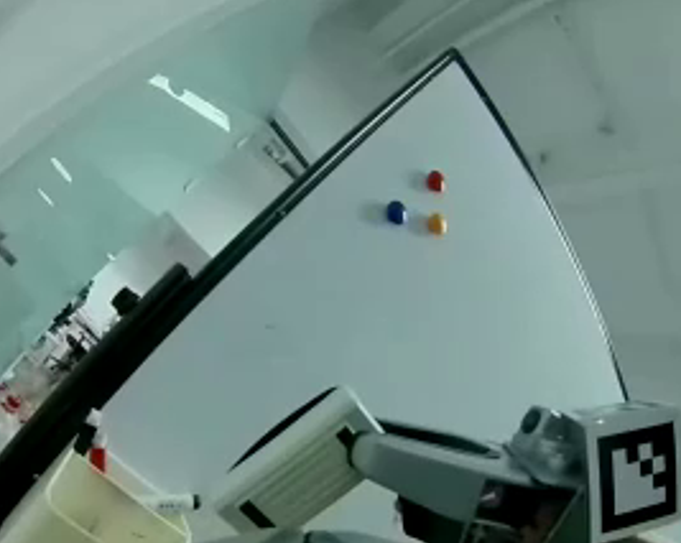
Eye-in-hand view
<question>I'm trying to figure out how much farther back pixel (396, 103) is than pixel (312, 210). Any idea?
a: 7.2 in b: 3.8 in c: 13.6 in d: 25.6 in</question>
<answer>b</answer>
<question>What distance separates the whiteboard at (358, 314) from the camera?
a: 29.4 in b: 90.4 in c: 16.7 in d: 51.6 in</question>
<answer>c</answer>
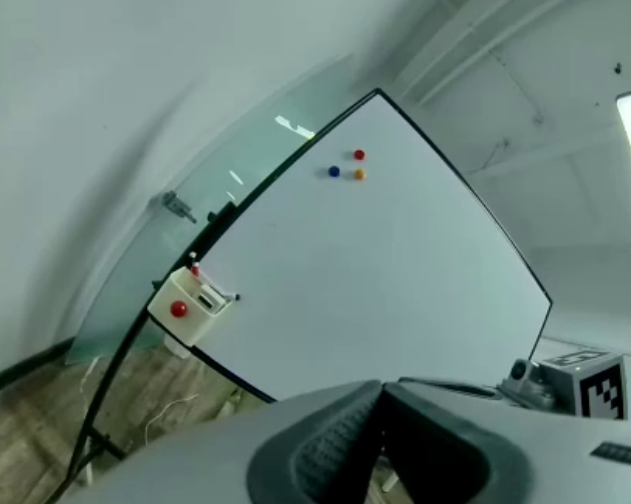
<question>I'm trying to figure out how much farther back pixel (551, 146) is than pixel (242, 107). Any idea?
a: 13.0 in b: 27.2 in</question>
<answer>a</answer>
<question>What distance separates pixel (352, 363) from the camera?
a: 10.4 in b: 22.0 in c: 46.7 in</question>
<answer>b</answer>
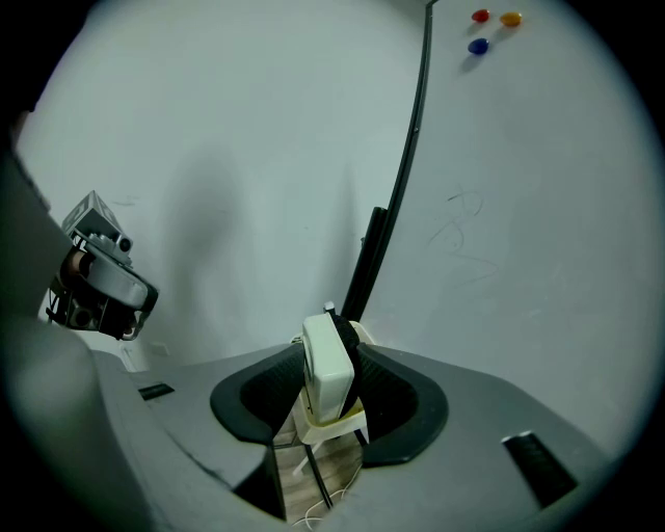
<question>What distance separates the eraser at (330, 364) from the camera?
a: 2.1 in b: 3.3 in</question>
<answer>b</answer>
